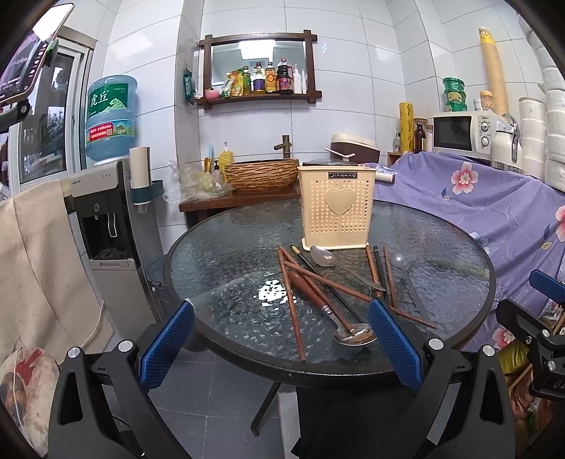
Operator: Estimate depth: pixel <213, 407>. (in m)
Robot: About 0.671 m
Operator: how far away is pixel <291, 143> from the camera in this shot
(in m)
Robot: About 1.241 m
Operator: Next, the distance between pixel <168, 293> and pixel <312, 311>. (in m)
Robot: About 0.219 m
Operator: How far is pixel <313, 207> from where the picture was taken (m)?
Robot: About 0.383 m
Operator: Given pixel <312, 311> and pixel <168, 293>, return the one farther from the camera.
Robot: Pixel <168, 293>
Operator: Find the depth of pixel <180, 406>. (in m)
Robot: About 0.648 m
